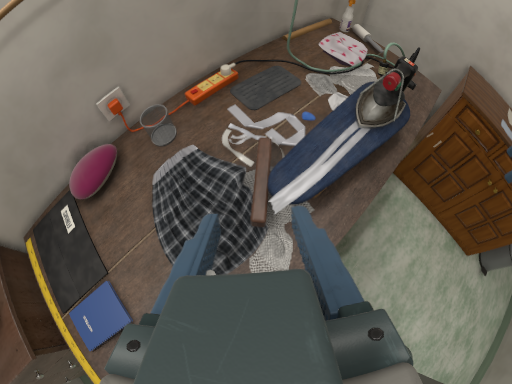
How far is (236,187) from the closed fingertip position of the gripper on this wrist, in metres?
0.389

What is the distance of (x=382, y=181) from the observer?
1.933 feet

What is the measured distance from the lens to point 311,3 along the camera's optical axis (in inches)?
30.84

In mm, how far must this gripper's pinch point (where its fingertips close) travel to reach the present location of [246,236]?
367

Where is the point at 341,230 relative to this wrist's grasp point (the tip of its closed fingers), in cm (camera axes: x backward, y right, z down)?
(-37.2, 21.3, 7.5)

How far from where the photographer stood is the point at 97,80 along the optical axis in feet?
1.509

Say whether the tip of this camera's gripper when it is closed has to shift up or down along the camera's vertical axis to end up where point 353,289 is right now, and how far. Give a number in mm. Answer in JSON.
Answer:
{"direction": "down", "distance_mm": 17}

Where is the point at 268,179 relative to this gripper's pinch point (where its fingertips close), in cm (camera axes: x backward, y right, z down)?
(-31.9, 2.7, -4.7)

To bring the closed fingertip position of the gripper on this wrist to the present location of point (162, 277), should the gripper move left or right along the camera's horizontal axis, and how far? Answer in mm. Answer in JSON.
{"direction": "left", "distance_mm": 225}

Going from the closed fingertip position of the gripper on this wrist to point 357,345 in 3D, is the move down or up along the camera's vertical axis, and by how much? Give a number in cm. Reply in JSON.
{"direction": "down", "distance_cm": 1.8}

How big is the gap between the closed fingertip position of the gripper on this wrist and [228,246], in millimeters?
345

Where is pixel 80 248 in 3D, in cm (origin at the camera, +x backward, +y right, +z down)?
(-50.7, -50.0, 16.1)

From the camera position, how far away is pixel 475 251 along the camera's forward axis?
1112mm

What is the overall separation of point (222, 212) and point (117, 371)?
19.41 inches

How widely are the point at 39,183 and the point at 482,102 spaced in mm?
1841

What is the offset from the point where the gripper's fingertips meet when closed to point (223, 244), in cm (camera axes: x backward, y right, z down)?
(-32.8, -7.2, 9.5)

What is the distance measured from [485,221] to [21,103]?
216.4cm

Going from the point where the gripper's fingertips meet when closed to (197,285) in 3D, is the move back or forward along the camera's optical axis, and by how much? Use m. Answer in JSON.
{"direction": "back", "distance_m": 0.122}

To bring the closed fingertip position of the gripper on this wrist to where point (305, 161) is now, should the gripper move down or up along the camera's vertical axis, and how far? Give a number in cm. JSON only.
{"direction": "up", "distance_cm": 8.8}

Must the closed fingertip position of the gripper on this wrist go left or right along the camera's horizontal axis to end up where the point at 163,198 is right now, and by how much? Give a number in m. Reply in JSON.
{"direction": "left", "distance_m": 0.225}
